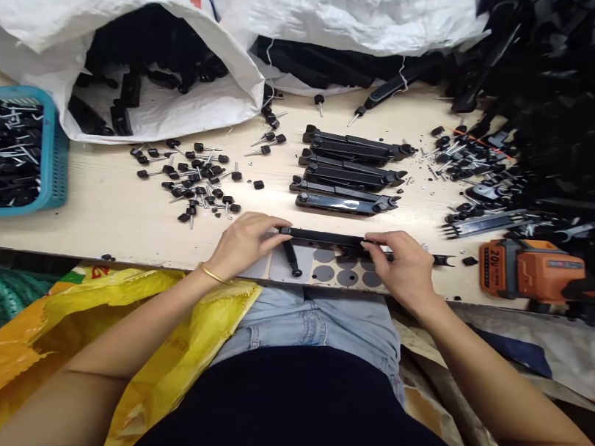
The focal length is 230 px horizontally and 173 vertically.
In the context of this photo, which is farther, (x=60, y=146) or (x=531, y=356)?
(x=531, y=356)

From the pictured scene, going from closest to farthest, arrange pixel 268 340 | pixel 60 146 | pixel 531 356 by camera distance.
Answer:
1. pixel 268 340
2. pixel 60 146
3. pixel 531 356

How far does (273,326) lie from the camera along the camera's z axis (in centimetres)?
32.3

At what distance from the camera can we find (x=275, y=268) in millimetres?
358

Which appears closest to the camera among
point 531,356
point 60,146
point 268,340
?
point 268,340

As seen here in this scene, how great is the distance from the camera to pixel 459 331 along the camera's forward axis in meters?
0.26

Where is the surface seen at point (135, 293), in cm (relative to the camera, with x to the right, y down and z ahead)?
(-25.7, 14.7, 33.6)

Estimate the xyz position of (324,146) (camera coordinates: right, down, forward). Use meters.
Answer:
(0.040, -0.155, 0.375)

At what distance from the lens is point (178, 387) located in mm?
284

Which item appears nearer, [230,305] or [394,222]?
[230,305]

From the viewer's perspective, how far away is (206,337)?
32.4 cm

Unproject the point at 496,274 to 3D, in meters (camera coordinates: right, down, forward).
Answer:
(0.294, 0.103, 0.359)

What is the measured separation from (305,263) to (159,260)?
0.769 ft

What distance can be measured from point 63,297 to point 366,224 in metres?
0.48

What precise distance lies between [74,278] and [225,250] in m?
0.35

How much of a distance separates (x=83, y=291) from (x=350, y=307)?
432 mm

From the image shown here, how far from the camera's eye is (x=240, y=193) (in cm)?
38.0

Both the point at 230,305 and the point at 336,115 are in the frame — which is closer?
the point at 230,305

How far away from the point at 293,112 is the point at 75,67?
0.999 feet

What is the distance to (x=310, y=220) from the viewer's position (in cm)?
37.7

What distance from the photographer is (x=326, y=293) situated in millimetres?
442

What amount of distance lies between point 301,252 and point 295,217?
75mm

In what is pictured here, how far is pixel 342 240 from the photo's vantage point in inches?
14.73
